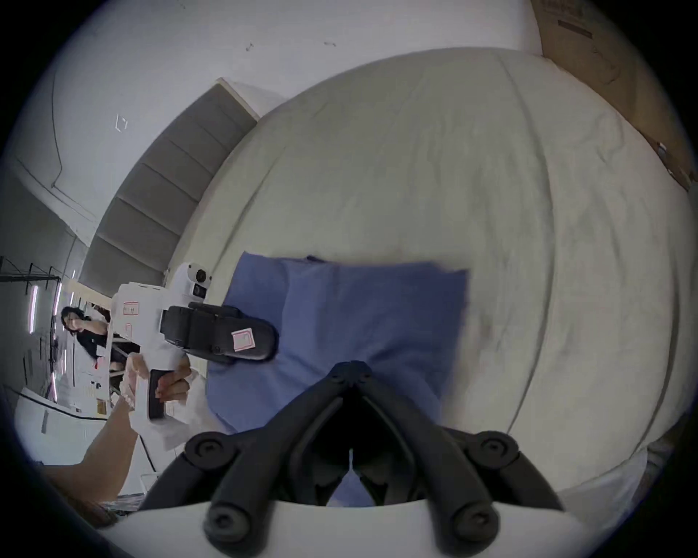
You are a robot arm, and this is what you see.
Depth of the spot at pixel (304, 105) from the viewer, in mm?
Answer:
549 mm
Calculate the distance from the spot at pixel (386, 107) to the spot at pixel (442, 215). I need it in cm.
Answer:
29.5 cm
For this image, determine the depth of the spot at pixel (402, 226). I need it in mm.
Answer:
191 mm
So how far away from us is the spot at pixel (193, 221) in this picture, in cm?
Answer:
59.3 cm
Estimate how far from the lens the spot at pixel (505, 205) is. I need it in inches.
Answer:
5.9 in
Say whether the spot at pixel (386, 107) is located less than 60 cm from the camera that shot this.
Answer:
yep
